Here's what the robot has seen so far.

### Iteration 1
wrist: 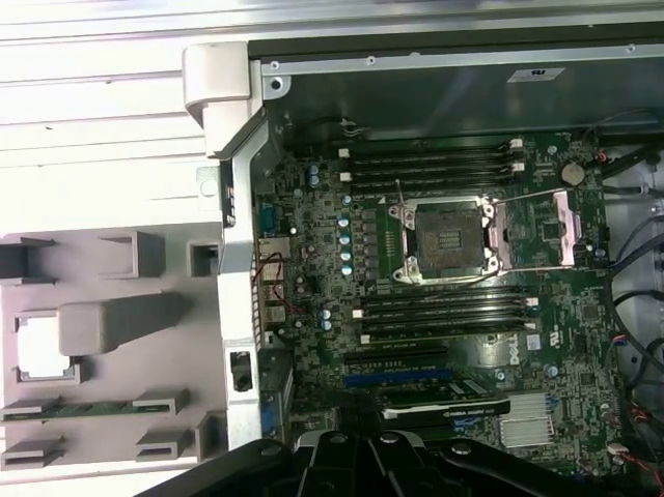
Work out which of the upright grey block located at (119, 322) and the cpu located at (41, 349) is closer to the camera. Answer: upright grey block
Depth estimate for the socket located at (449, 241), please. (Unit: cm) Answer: 35.7
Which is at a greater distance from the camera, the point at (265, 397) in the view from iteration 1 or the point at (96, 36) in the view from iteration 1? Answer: point at (96, 36) in the view from iteration 1

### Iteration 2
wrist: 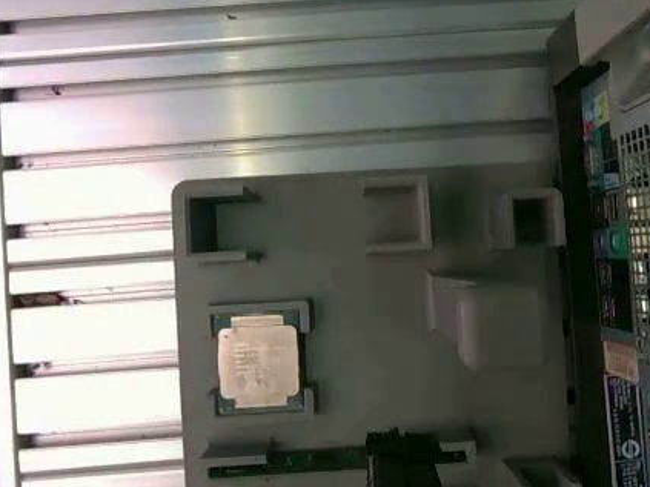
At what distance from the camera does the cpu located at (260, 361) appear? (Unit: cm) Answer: 33.1

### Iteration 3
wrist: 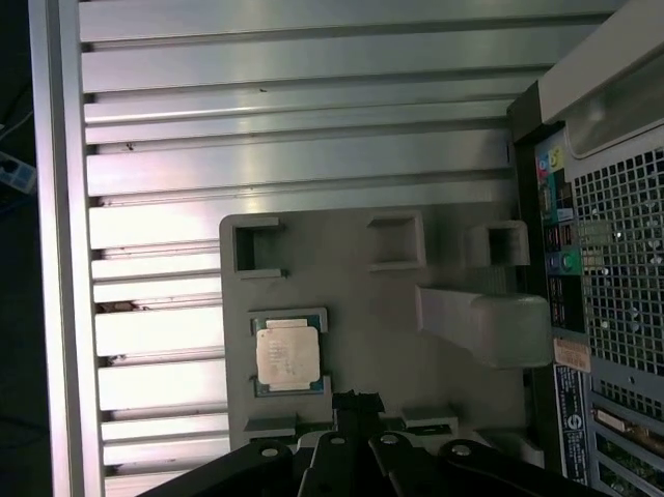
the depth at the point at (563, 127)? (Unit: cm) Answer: 26.1

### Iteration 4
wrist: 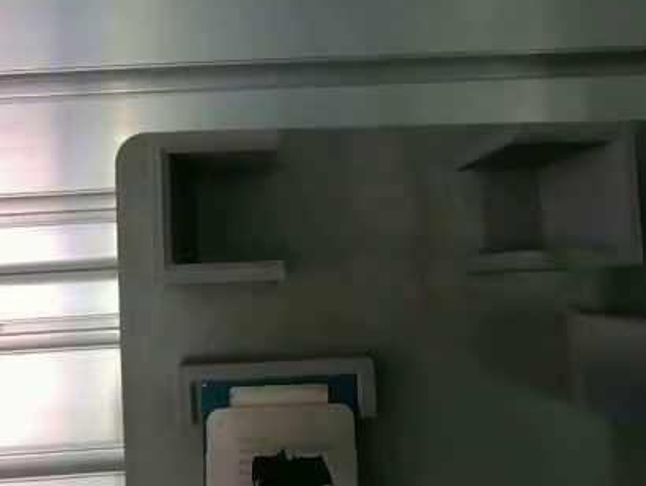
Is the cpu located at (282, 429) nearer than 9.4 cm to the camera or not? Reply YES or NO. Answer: NO
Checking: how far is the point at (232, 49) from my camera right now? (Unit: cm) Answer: 20.1

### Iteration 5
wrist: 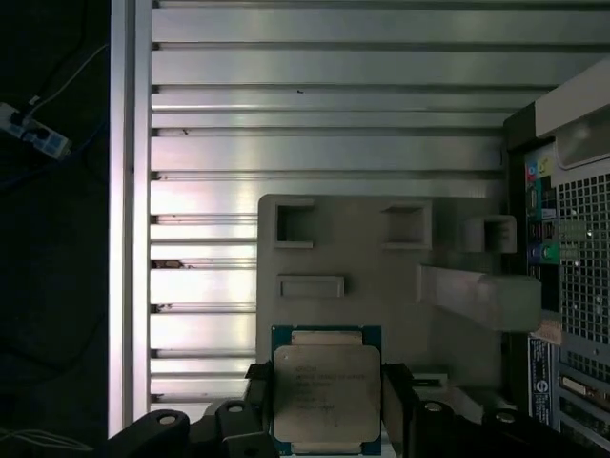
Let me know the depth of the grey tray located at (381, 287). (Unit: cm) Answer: 33.1
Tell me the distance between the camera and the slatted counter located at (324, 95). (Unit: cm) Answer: 34.4
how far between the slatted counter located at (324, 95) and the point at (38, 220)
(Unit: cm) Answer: 113.0
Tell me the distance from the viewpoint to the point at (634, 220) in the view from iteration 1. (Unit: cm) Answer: 37.7
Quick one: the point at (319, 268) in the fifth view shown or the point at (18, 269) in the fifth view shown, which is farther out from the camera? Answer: point at (18, 269) in the fifth view shown
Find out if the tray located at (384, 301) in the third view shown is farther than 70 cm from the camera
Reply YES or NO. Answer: NO
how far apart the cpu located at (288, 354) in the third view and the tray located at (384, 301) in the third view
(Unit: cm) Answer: 7.8
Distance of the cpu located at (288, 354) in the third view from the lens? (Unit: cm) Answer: 28.3
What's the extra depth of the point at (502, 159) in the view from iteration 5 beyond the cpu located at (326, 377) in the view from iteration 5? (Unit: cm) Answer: 19.7
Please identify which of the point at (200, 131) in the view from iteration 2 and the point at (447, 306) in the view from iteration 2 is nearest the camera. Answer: point at (447, 306) in the view from iteration 2
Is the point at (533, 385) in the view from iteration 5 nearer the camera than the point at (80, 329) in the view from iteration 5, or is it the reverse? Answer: point at (533, 385) in the view from iteration 5
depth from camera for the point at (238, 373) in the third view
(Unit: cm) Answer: 29.4
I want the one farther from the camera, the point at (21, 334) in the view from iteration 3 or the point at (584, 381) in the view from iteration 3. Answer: point at (21, 334) in the view from iteration 3
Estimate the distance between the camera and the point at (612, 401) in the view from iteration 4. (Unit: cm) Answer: 19.2
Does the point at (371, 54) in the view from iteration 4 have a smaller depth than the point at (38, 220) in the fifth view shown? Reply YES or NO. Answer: YES
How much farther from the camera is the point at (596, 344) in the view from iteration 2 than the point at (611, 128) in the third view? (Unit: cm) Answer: 10.6
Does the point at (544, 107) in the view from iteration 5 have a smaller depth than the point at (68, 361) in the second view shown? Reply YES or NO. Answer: YES
